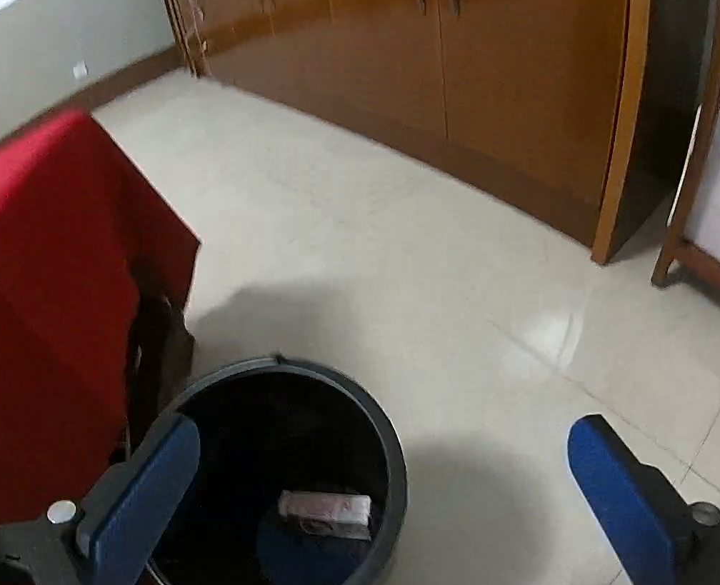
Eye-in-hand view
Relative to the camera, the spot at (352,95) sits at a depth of 1.125 m.
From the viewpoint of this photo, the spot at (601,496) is 0.084 m away.
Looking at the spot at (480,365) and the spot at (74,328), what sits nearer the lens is the spot at (74,328).
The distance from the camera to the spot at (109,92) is 2.278 m.
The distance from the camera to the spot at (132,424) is 0.504 m.
